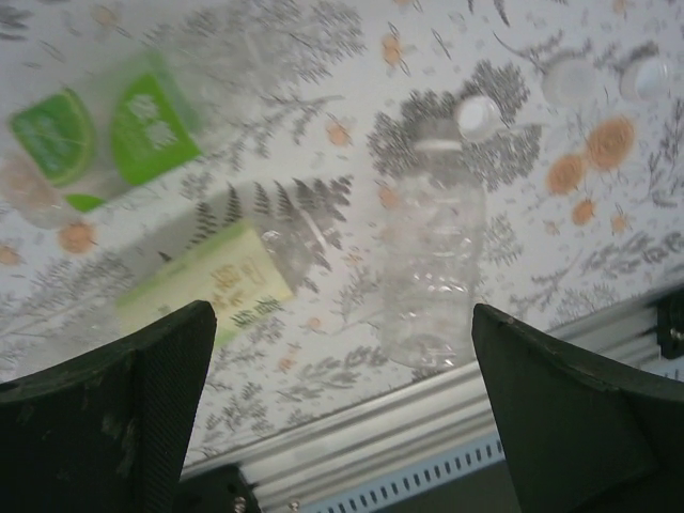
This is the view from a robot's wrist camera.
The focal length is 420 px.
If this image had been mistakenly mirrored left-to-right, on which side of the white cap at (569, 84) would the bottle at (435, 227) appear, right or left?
Right.
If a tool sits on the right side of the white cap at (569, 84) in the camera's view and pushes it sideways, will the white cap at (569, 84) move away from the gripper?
No.
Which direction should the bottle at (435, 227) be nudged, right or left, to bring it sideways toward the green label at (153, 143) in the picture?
Left.
